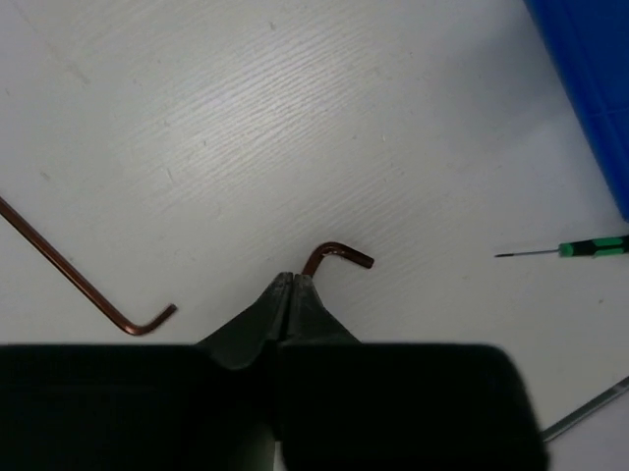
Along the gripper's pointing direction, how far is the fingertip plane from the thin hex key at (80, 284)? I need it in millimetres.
Depth-wise, along the approach, the thin hex key at (80, 284) lies in front of the fingers by 47 millimetres.
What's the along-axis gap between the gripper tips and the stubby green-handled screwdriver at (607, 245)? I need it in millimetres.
The gripper's remaining advance to be level with the stubby green-handled screwdriver at (607, 245) is 86 millimetres.
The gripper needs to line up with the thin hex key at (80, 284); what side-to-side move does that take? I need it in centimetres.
The left/right displacement of the thin hex key at (80, 284) relative to the tool tip is 13.6 centimetres left.
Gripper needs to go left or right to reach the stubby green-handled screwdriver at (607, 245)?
Horizontally, the stubby green-handled screwdriver at (607, 245) is offset from the gripper to the right.
